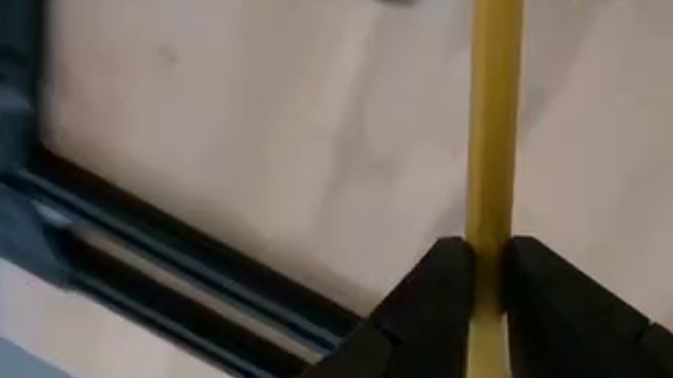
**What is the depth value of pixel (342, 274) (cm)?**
~35 centimetres

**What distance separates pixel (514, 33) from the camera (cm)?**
~9 centimetres

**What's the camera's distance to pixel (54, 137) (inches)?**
~15 inches

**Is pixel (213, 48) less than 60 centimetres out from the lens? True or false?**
True

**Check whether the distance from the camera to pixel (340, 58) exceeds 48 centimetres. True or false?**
False

